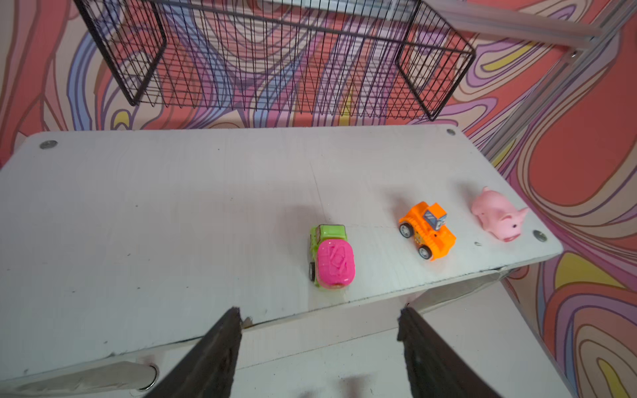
Splitting the picture with one vertical line so the pink-green car @ (x=331, y=256) and the pink pig land on different sides, which side gets the pink-green car @ (x=331, y=256): left or right?
Left.
Which side of the pink-green car @ (x=331, y=256) is the inner side, facing the pink pig, in the image, right or left?
Right.
